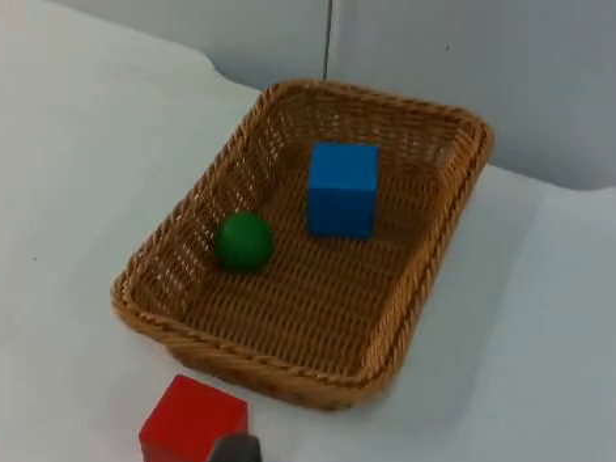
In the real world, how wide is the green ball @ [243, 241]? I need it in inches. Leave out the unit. 1.7
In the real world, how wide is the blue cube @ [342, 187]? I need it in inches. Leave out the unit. 1.9
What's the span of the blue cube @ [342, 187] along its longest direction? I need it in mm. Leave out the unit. 70
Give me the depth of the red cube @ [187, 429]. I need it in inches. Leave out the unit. 18.2
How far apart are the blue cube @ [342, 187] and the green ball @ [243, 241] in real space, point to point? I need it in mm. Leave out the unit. 81
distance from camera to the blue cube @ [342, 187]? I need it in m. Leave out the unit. 0.574
